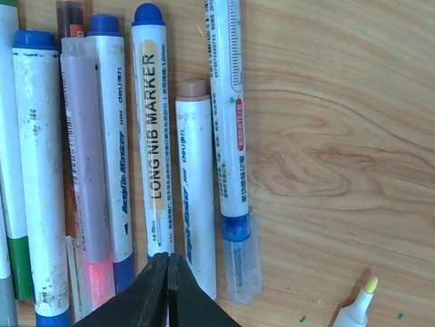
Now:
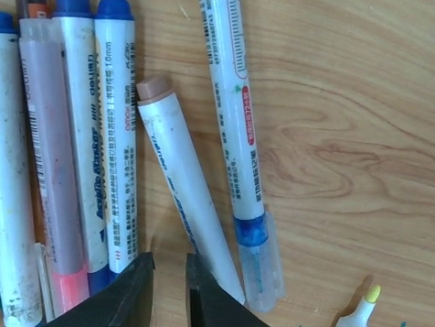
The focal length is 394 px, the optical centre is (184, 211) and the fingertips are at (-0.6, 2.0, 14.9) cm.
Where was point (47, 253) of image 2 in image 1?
[77, 244]
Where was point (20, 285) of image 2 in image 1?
[52, 273]
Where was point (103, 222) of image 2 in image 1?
[127, 216]
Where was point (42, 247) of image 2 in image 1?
[72, 240]
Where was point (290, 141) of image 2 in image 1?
[293, 145]
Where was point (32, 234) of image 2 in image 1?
[64, 228]
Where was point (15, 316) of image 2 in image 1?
[47, 302]
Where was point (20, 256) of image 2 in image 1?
[53, 247]
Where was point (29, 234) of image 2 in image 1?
[62, 228]
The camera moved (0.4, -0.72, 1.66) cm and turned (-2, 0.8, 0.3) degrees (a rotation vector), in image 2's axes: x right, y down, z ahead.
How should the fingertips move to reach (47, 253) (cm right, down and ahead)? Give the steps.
Match in image 1: (77, 244)
Lens distortion: small
Without the rotation = (77, 244) rotated by (2, -0.8, -0.3) degrees = (71, 231)
Disparity in x = 71 - 47 = 24 px
Pixels from centre = 71 - 184 = -113 px
Depth = (focal length * move right - pixels from centre * move ahead) / disparity = (394 * 0.4 - (-113) * 1.66) / 24 = (157.6 - (-187.58)) / 24 = 345.18 / 24 = 14.4 cm
Right of the camera = (x - centre x) * depth / focal length = (47 - 184) * 14.4 / 394 = -5.0 cm
Down from the camera = (y - centre y) * depth / focal length = (253 - 211) * 14.4 / 394 = 1.5 cm
From the fingertips = (right, down, depth) - fingertips = (-5.0, 1.5, 14.4) - (-0.6, 2.0, 14.9) = (-4.4, -0.5, -0.5) cm
Between the fingers? maybe
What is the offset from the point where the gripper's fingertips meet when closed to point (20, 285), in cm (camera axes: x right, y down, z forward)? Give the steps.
Match in image 1: (52, 273)
Lens distortion: small
Without the rotation = (52, 273) rotated by (2, -0.8, -0.3) degrees = (47, 260)
Disparity in x = 47 - 20 = 27 px
Pixels from centre = 47 - 184 = -137 px
Depth = (focal length * move right - pixels from centre * move ahead) / disparity = (394 * 0.4 - (-137) * 1.66) / 27 = (157.6 - (-227.42)) / 27 = 385.02 / 27 = 14.3 cm
Right of the camera = (x - centre x) * depth / focal length = (20 - 184) * 14.3 / 394 = -6.0 cm
Down from the camera = (y - centre y) * depth / focal length = (285 - 211) * 14.3 / 394 = 2.7 cm
From the fingertips = (right, down, depth) - fingertips = (-6.0, 2.7, 14.3) - (-0.6, 2.0, 14.9) = (-5.4, 0.7, -0.6) cm
Between the fingers? no
